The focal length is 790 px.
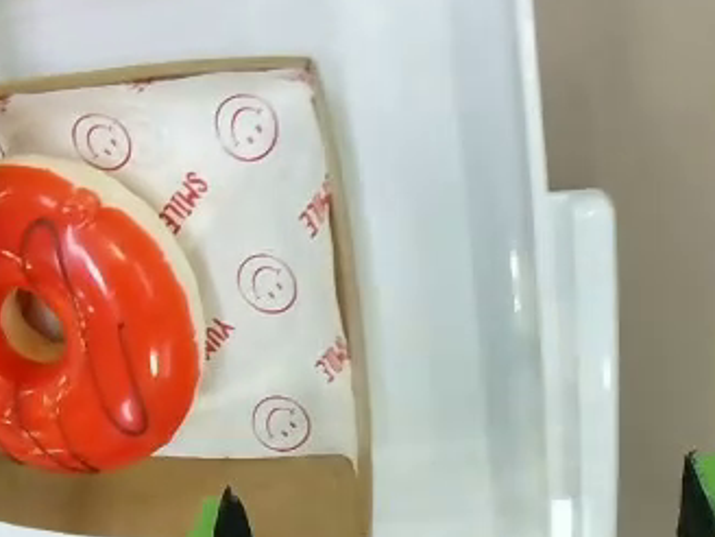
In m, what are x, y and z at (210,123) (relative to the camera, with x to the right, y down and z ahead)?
(-0.039, -0.039, 0.206)

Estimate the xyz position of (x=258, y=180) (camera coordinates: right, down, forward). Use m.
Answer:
(-0.027, -0.024, 0.209)

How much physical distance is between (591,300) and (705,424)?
0.236ft

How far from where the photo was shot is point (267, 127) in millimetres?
204

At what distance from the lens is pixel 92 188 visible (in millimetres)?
192

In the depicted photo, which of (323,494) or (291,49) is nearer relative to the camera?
(291,49)

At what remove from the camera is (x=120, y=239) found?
19.0 cm

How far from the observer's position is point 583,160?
0.20 meters

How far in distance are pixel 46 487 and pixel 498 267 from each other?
0.508 feet

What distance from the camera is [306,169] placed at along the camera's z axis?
20.6 cm

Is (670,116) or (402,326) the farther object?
(402,326)

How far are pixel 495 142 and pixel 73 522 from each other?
0.545ft

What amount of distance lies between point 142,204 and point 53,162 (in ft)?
0.09

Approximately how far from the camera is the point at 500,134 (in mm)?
195

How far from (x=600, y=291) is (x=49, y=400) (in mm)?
146

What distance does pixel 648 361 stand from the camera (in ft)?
0.71

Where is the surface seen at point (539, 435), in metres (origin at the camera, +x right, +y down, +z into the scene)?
(0.053, 0.049, 0.224)

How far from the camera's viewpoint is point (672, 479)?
0.23 m

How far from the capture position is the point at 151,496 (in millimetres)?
229

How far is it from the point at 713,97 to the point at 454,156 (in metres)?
0.07

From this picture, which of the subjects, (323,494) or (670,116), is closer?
(670,116)
